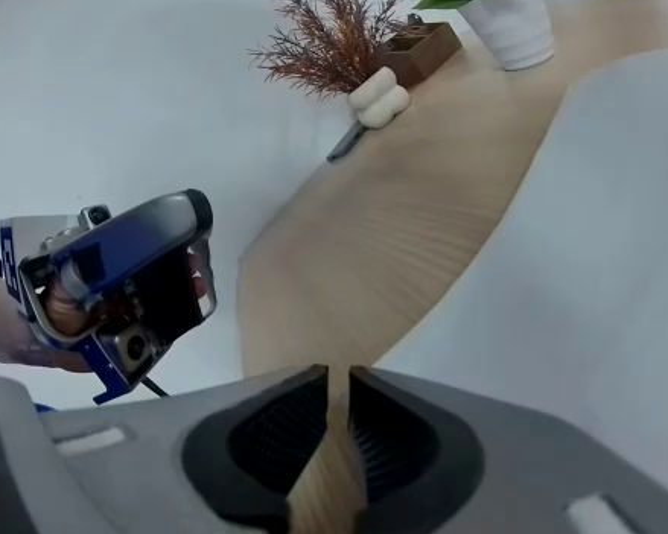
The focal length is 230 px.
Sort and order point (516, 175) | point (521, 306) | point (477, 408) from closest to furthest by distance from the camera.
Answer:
point (477, 408)
point (521, 306)
point (516, 175)

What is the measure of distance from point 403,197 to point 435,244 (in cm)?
7.5

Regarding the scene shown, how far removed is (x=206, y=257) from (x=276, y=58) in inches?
14.90

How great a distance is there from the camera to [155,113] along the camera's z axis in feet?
1.130

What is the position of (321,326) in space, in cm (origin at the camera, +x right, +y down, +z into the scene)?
(-1.0, 4.7, 17.9)

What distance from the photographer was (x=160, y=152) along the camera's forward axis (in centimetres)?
38.1

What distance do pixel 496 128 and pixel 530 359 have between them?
18.8cm

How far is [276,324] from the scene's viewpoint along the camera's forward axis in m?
0.232

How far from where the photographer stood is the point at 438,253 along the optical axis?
5.34 inches

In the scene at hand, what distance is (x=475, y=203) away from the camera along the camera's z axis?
133mm

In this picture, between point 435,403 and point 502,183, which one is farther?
point 502,183

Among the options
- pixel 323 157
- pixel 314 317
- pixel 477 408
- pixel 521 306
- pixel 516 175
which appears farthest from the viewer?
pixel 323 157

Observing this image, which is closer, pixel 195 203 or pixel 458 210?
pixel 195 203

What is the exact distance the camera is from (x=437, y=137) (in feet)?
0.701

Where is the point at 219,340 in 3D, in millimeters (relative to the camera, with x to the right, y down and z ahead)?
(-320, 209, 595)

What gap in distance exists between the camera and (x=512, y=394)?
0.227 ft

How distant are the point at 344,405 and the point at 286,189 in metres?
0.489

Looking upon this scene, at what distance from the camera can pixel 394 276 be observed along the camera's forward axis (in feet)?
0.502

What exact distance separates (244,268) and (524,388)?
1.545 feet

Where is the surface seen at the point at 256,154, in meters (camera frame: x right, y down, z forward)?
(-0.175, -0.250, 0.461)

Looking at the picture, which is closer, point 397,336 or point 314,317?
point 397,336

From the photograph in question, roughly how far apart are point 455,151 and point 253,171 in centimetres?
43.1

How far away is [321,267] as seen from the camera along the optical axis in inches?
9.12
